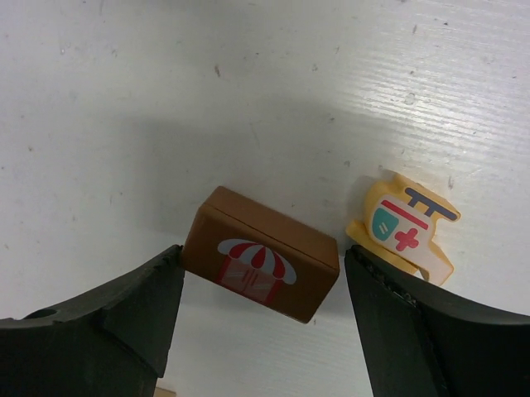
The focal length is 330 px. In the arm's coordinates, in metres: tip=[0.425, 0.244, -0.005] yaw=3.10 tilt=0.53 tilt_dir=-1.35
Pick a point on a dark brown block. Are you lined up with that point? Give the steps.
Dark brown block: pixel (261, 265)
Where the gripper would land: (264, 251)
Offset right in the image ≈ 0.002 m
Offset up in the image ≈ 0.005 m (measured parallel to the ground, though from here the point appears below the landing spot)
Image right, in the arm's axes = (cos(yaw), sin(yaw)) = (cos(3.10), sin(3.10)) = (-0.999, 0.042)
Image up, in the arm's axes = (-sin(yaw), cos(yaw)) = (-0.042, -0.999)
Move = offset right · image right + offset up · image up = 0.002 · (-0.999, 0.042) + 0.005 · (-0.042, -0.999) = (-0.002, -0.005) m
Goal = tip + move = (0.425, 0.244) + (-0.002, -0.005) = (0.423, 0.239) m
Distance to move = √((-0.002)² + (-0.005)²) = 0.005 m
Lined up (within 0.02 m)? 0.005 < 0.02, so yes
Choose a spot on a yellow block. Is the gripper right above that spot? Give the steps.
Yellow block: pixel (402, 227)
Where the gripper would land: (264, 251)
Offset right in the image ≈ 0.056 m
Offset up in the image ≈ 0.018 m
Image right, in the arm's axes = (cos(yaw), sin(yaw)) = (cos(3.10), sin(3.10)) = (-0.999, 0.042)
Image up, in the arm's axes = (-sin(yaw), cos(yaw)) = (-0.042, -0.999)
Move = offset right · image right + offset up · image up = 0.056 · (-0.999, 0.042) + 0.018 · (-0.042, -0.999) = (-0.057, -0.016) m
Goal = tip + move = (0.425, 0.244) + (-0.057, -0.016) = (0.368, 0.228) m
Distance to move = √((-0.057)² + (-0.016)²) = 0.059 m
Lined up (within 0.02 m)? 0.059 ≥ 0.02, so no
